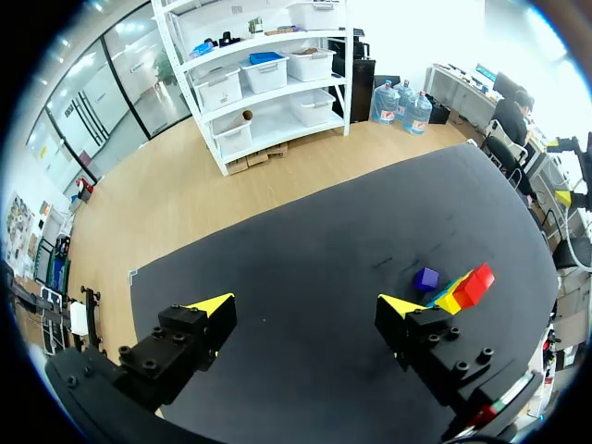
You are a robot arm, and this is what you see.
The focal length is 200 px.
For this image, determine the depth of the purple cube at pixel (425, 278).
10.3in
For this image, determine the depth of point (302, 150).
58.6in
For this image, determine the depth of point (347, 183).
15.7in
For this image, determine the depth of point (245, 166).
55.8in
